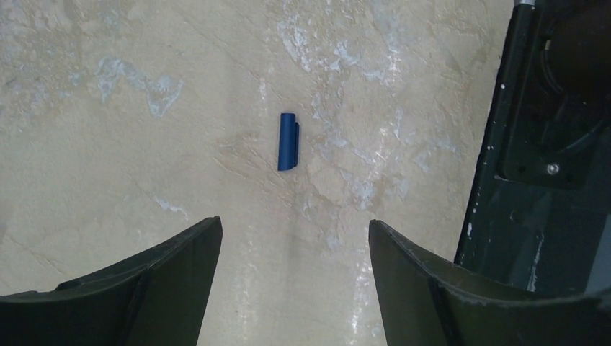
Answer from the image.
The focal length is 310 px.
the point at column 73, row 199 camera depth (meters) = 0.225
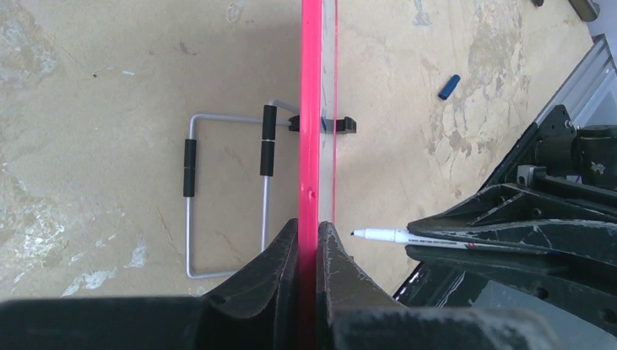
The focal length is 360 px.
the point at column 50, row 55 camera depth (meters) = 0.293
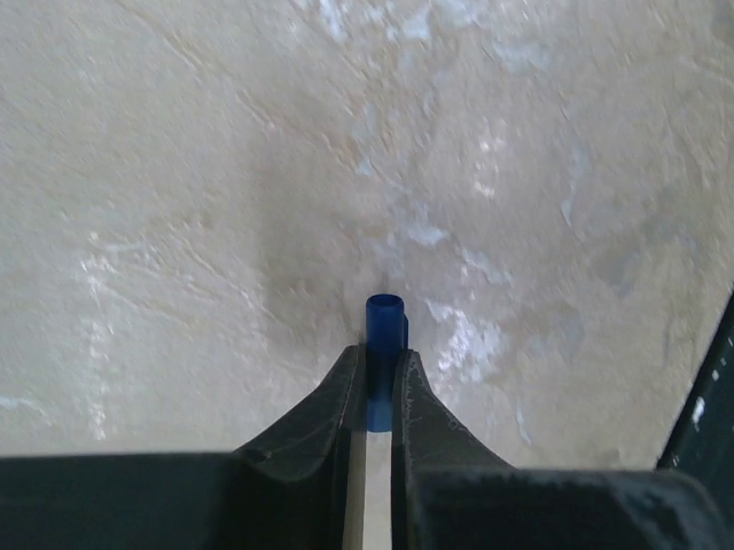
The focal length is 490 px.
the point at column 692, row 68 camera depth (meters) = 0.134
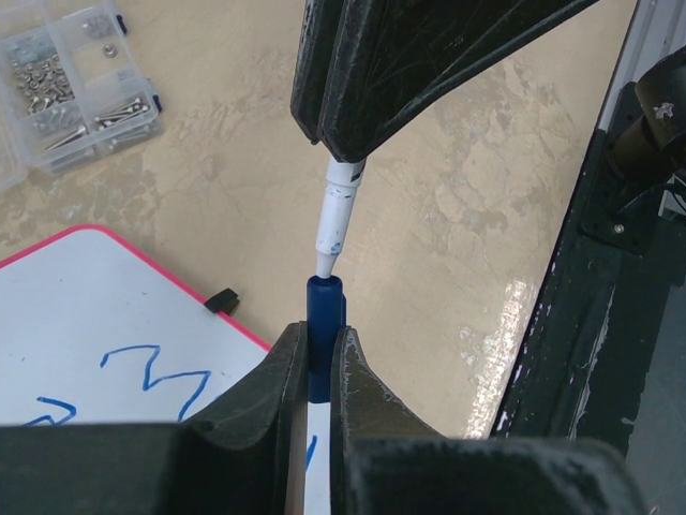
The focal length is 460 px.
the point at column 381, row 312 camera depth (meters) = 0.440
